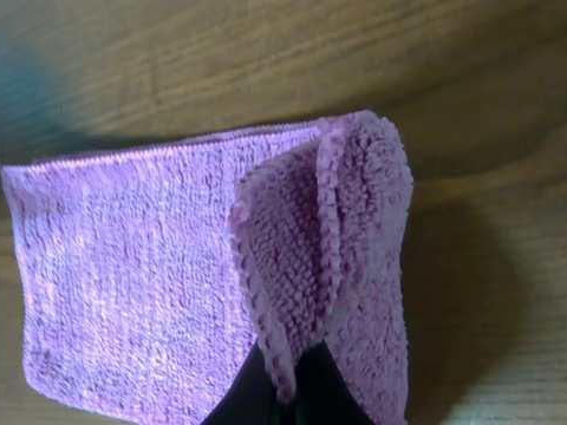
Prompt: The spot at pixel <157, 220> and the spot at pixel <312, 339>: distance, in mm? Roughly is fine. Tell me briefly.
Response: Just about 141 millimetres.

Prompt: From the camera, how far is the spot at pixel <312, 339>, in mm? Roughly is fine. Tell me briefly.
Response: Around 80 millimetres.

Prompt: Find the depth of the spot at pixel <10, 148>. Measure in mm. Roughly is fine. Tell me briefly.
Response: Roughly 253 millimetres from the viewpoint.

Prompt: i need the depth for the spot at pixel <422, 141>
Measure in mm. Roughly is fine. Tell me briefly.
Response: About 155 millimetres.

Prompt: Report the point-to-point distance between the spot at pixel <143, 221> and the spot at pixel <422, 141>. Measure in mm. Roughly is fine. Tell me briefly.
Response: Somewhere around 143 millimetres.

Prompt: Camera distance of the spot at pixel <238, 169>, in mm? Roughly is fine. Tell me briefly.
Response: About 182 millimetres from the camera.

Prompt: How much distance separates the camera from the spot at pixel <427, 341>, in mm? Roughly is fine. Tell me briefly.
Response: Around 155 millimetres.

